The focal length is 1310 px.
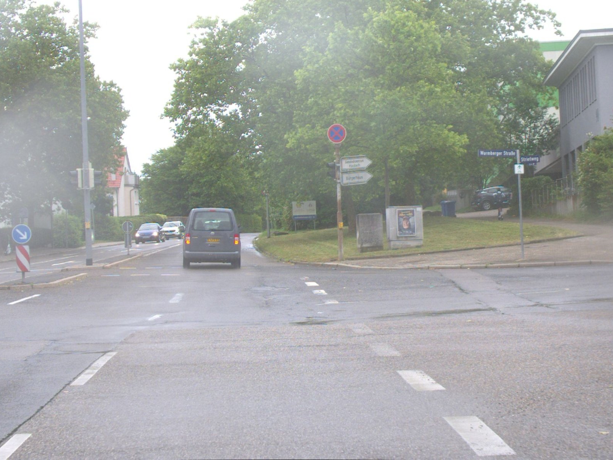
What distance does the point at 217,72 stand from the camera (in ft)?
196

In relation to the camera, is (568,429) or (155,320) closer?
(568,429)

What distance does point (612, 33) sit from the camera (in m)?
58.0

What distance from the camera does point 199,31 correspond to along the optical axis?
201ft

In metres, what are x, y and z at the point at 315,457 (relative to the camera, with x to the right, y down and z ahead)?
(0.06, 1.46, 8.51)

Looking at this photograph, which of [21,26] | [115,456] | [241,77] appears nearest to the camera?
[115,456]

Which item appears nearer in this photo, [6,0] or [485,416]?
[485,416]

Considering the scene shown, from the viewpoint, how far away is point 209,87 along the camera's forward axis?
61207 mm

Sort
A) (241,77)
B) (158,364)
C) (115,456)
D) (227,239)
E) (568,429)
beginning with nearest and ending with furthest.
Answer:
(115,456)
(568,429)
(158,364)
(227,239)
(241,77)

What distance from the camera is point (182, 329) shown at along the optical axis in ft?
63.0

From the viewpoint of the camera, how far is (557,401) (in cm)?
1065

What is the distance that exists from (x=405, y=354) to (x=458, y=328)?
3521 millimetres

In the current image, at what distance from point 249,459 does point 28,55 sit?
211ft

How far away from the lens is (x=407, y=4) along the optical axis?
57084 mm

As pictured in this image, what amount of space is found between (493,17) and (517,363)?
66.0 meters

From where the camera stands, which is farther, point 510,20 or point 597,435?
point 510,20

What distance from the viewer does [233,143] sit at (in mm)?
61496

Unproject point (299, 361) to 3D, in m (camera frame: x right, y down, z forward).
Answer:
(-0.07, 1.44, 14.51)

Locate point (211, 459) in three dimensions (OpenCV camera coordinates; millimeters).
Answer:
(-610, 1465, 8428)

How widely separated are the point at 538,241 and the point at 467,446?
115ft

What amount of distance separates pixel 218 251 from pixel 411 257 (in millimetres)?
6599

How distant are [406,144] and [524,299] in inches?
984

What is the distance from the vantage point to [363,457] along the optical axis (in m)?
8.56
